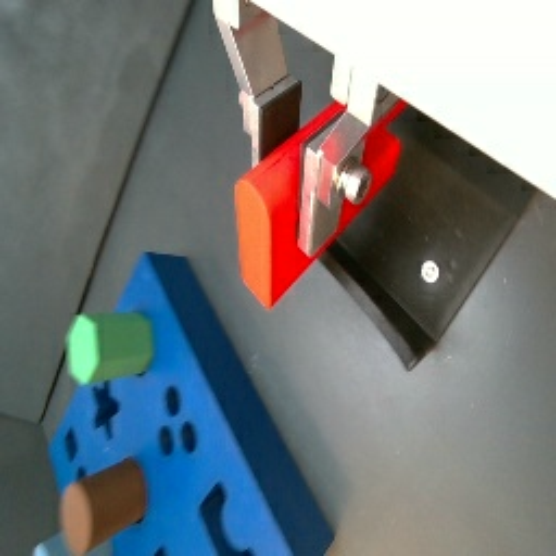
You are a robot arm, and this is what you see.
> Taking depth into account, what's the distance between the spot at x=222, y=528 and the spot at x=109, y=365? A rough figure will do. Reply in plain English.
The Euclidean distance from the spot at x=222, y=528 to the spot at x=109, y=365 measures 129mm.
> Which lies at a shorter distance from the camera: the spot at x=40, y=537 or the spot at x=131, y=329? Reply in plain English.
Comparing the spot at x=40, y=537 with the spot at x=131, y=329, the nearer to the camera is the spot at x=131, y=329.
> Can you tell me which is farther away, the spot at x=109, y=365 or the spot at x=177, y=233? Reply in plain English.
Between the spot at x=177, y=233 and the spot at x=109, y=365, the one that lies farther from the camera is the spot at x=177, y=233.
> what is distance of the spot at x=196, y=448 to the camera
A rough figure will do. Reply in plain English.
The spot at x=196, y=448 sits 258mm from the camera.
> Compute the norm of the vector from the spot at x=196, y=448 to the spot at x=257, y=194. A rough figure will do. Reply in plain English.
The direct distance between the spot at x=196, y=448 and the spot at x=257, y=194 works out to 185mm.
